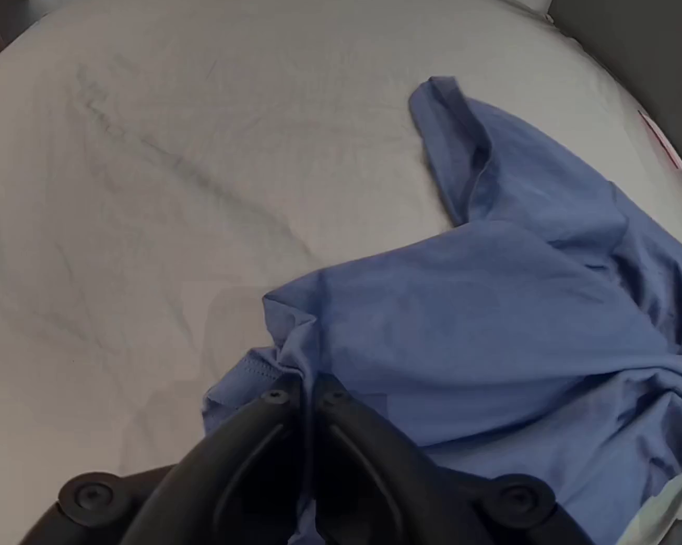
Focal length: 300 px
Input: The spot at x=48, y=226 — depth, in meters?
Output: approximately 0.128 m
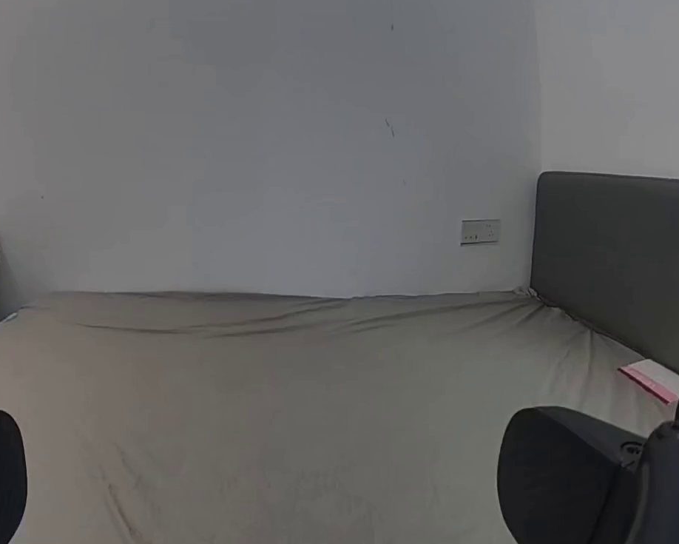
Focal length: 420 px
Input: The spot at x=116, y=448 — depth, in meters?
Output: approximately 0.667 m
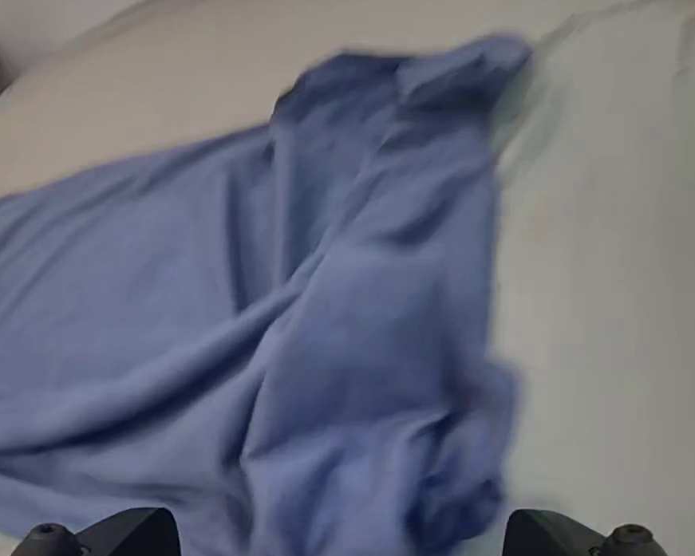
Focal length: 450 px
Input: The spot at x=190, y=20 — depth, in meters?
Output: approximately 0.818 m
